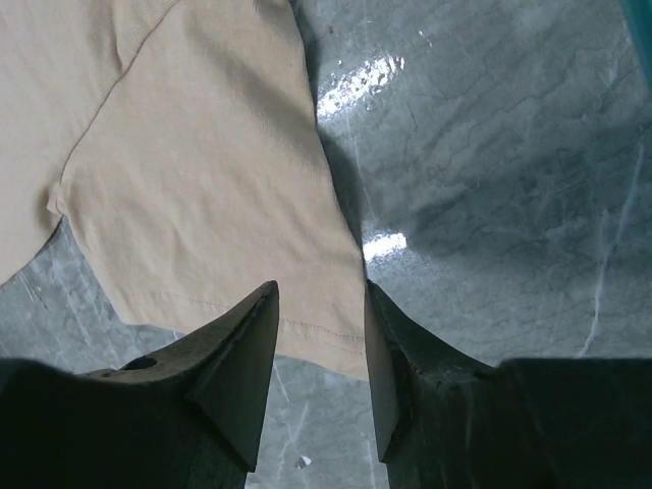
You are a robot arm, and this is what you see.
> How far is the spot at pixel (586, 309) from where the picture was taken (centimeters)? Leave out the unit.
14.6
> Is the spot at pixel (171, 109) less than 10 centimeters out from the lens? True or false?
false
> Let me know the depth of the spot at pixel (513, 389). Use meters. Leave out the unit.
0.033
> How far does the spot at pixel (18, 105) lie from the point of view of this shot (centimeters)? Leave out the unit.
23.1
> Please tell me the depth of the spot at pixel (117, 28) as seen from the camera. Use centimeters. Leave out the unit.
18.0
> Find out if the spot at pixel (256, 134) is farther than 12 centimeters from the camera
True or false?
true
